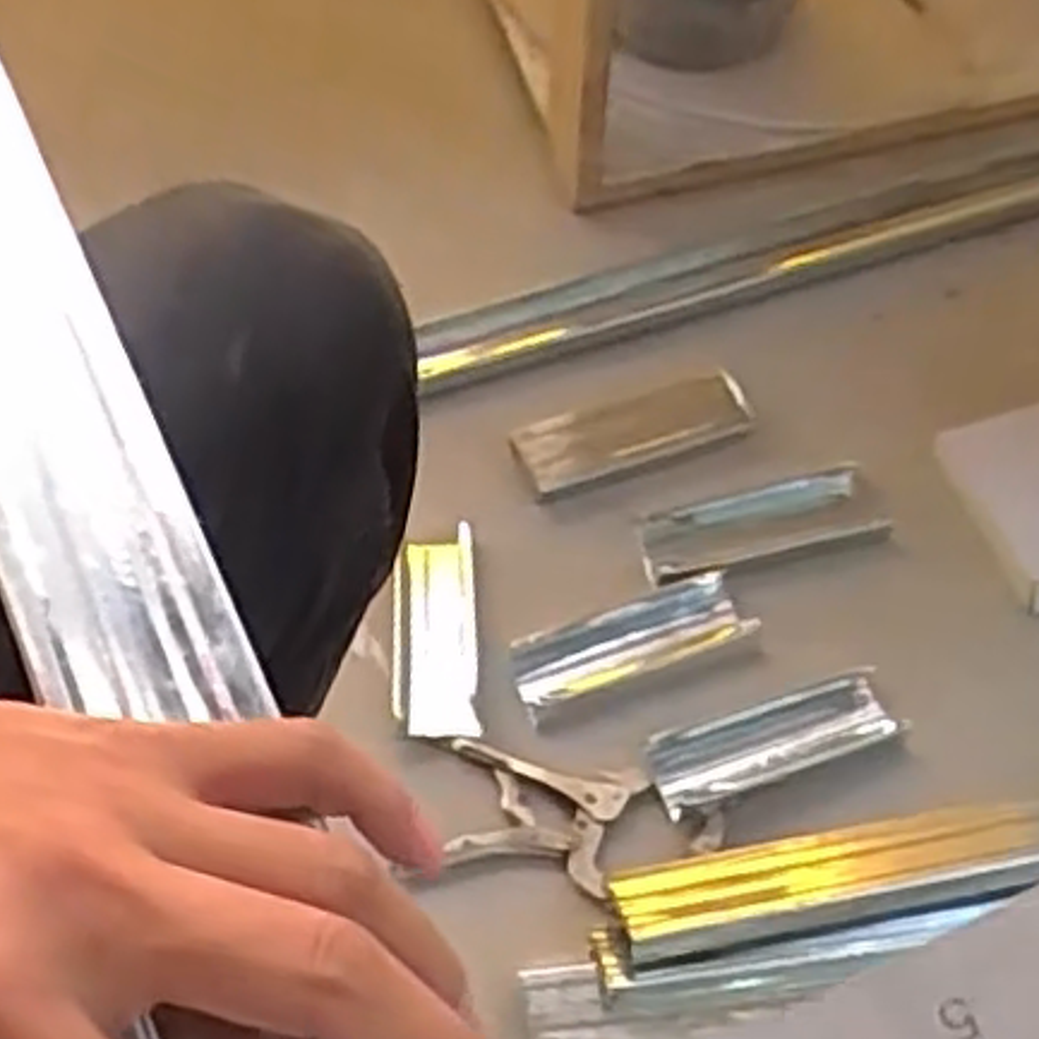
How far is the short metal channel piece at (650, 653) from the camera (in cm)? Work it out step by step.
Edge pixels: (514, 688), (738, 609)
Actual span ≈ 13.9 cm
Span in pixels = √((738 − 514)² + (688 − 609)²) = 238 px
Focal length ≈ 1390 px
Depth = focal length × actual span ÷ span in pixels = 1390 × 13.9 ÷ 238 = 81.2 cm
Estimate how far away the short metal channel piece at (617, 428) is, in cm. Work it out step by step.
Edge pixels: (520, 469), (748, 400)
Actual span ≈ 14.9 cm
Span in pixels = √((748 − 520)² + (469 − 400)²) = 238 px
Depth = focal length × actual span ÷ span in pixels = 1390 × 14.9 ÷ 238 = 87.0 cm
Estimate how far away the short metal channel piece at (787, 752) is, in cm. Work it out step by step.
Edge pixels: (652, 785), (887, 707)
Actual span ≈ 13.7 cm
Span in pixels = √((887 − 652)² + (785 − 707)²) = 248 px
Depth = focal length × actual span ÷ span in pixels = 1390 × 13.7 ÷ 248 = 76.8 cm
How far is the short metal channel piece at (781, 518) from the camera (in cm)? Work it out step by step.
Edge pixels: (641, 554), (880, 501)
Actual span ≈ 14.7 cm
Span in pixels = √((880 − 641)² + (554 − 501)²) = 245 px
Depth = focal length × actual span ÷ span in pixels = 1390 × 14.7 ÷ 245 = 83.4 cm
